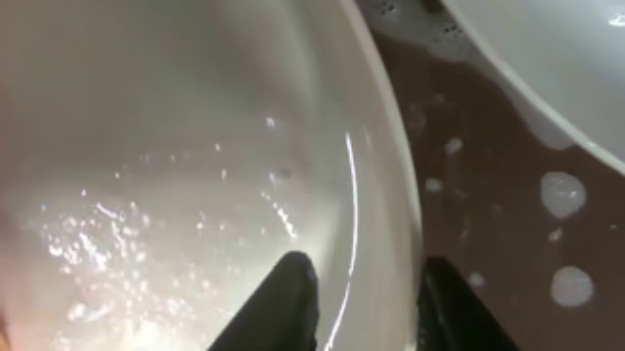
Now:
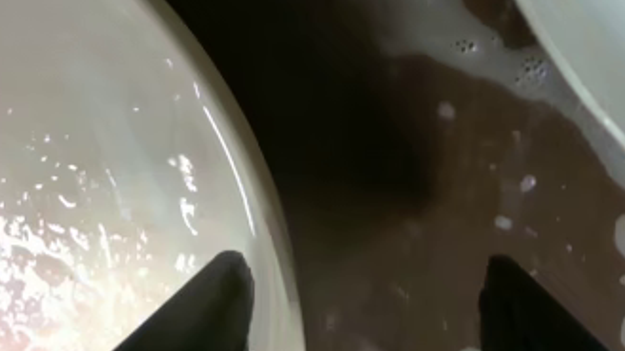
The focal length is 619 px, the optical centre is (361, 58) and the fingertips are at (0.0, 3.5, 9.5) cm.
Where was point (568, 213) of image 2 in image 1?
[494, 176]
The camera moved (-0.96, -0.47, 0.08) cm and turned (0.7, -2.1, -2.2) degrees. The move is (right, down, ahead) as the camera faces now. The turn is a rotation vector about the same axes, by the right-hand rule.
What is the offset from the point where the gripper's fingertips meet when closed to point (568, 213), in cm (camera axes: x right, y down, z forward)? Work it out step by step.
Same point in image 1: (494, 176)
Lens distortion: small
Without the rotation = (494, 176) rotated by (-0.7, 2.1, 2.2) degrees = (513, 190)
Parallax in x = 513 − 568 = -55 px
Pixels from centre = 513 − 361 = 152 px
Depth = (focal length × move right − pixels from centre × move ahead) ÷ parallax = (619 × (-0.96) − 152 × 0.08) ÷ (-55) = (-594.24 − 12.16) ÷ (-55) = -606.4 ÷ (-55) = 11.0 cm
Right of the camera = (x − centre x) × depth ÷ focal length = (568 − 361) × 11.0 ÷ 619 = 3.7 cm
Down from the camera = (y − centre y) × depth ÷ focal length = (213 − 58) × 11.0 ÷ 619 = 2.8 cm
Offset = (right, down, depth) − fingertips = (3.7, 2.8, 11.0) − (0.0, 3.5, 9.5) = (3.7, -0.7, 1.5) cm
Between the fingers? no
